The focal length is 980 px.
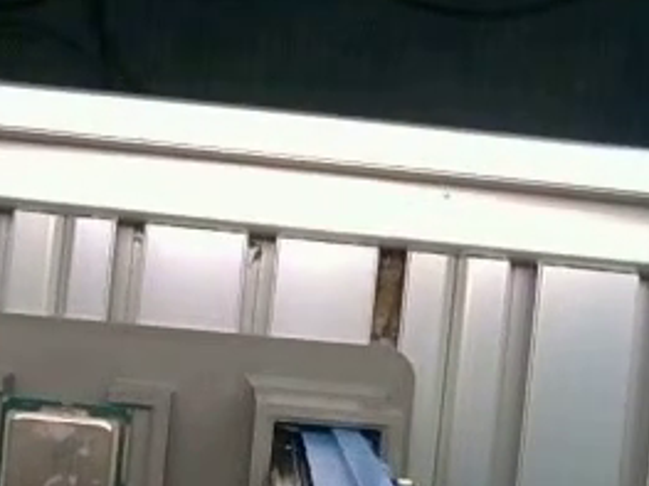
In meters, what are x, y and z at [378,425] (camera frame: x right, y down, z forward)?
(0.014, 0.047, 0.250)

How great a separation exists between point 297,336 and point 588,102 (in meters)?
0.93

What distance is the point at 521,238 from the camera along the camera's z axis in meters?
0.30

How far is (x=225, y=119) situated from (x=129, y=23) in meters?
0.87

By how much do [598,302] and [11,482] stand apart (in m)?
0.18

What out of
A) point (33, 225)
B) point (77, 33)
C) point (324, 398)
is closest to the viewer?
point (324, 398)

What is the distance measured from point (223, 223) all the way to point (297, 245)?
0.02 metres

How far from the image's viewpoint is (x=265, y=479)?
0.819ft

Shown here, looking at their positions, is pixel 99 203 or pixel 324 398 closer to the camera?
pixel 324 398

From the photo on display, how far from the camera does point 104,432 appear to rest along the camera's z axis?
26.9cm

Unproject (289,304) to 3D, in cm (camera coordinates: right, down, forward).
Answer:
(-1.1, 1.9, 29.6)

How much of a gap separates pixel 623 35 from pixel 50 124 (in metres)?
0.99

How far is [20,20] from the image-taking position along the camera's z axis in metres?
1.11

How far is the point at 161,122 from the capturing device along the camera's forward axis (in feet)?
0.96

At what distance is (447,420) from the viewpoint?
0.978ft

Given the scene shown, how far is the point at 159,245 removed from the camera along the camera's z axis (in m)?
0.29

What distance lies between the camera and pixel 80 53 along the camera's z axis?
3.645 ft

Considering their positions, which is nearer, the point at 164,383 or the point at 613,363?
the point at 164,383

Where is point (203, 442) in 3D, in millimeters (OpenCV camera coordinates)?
(-36, 59, 283)

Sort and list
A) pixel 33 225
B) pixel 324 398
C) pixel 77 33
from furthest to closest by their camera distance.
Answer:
pixel 77 33 > pixel 33 225 > pixel 324 398

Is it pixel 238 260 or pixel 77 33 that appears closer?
pixel 238 260

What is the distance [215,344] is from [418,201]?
0.07 meters

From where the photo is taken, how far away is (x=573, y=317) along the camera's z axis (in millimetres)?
302
